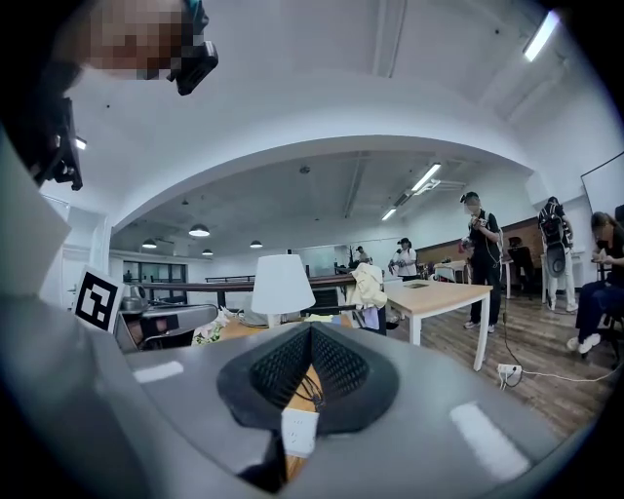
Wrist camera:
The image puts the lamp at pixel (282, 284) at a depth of 0.41 m.
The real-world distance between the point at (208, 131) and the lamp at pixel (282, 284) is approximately 2.19 m.
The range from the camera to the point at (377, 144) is 1.14 m.
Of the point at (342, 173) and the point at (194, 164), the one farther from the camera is the point at (342, 173).
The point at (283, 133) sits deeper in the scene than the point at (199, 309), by 0.99 m.
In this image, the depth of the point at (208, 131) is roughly 1.31 m.
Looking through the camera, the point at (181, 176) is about 1.27 m away.
